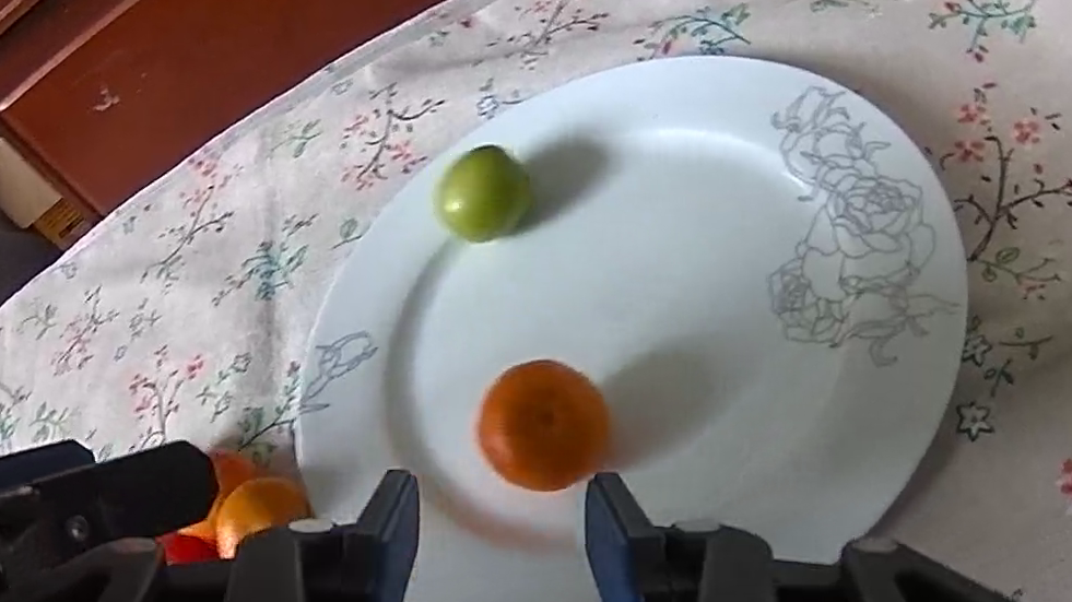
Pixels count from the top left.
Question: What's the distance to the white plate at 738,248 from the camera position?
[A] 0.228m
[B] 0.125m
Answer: A

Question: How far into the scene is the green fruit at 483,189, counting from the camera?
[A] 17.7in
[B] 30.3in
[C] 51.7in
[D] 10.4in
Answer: D

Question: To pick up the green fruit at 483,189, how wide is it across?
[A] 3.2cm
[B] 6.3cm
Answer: A

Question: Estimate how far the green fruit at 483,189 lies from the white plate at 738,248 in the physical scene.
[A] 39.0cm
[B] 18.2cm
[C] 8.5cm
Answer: C

